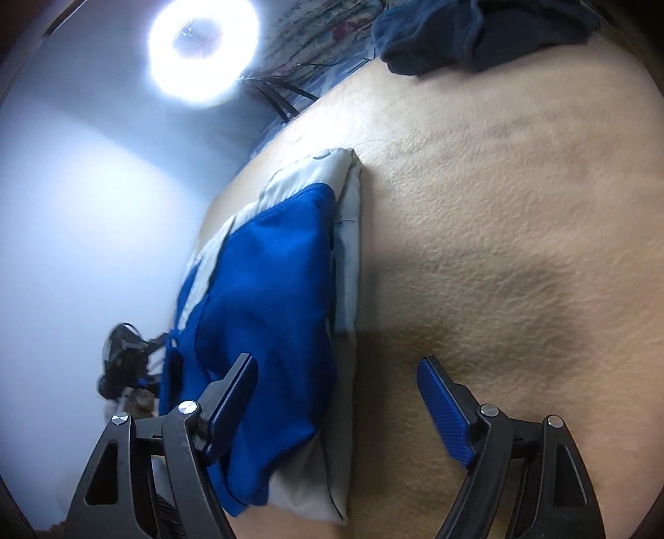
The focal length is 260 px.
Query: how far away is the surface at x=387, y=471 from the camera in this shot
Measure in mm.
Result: approx. 99 mm
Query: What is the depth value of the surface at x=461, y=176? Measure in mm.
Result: approx. 136 mm
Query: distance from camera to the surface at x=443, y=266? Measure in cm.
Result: approx. 13 cm
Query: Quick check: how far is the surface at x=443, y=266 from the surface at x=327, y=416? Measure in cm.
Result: approx. 10 cm
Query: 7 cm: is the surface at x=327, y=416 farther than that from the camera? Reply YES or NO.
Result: YES
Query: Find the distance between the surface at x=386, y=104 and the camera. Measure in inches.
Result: approx. 9 in
